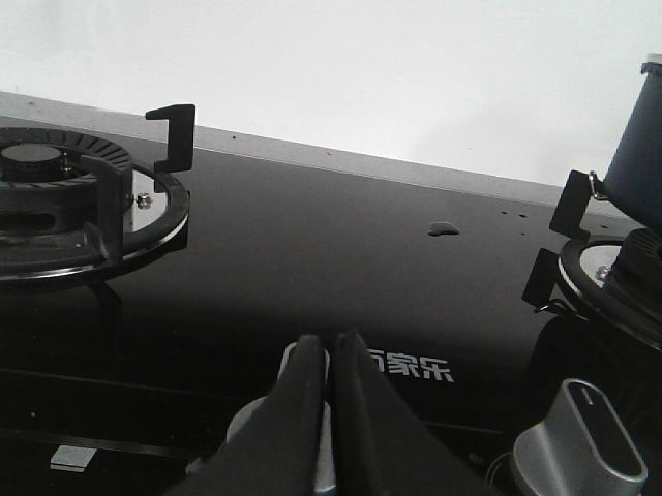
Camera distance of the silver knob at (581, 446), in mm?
about 166 mm

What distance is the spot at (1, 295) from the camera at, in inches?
about 9.4 in

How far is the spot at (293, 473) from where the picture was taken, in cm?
about 6.5 cm

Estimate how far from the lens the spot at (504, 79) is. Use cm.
about 53.8 cm

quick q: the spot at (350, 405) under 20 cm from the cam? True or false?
true

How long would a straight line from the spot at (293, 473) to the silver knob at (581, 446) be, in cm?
about 13.8 cm

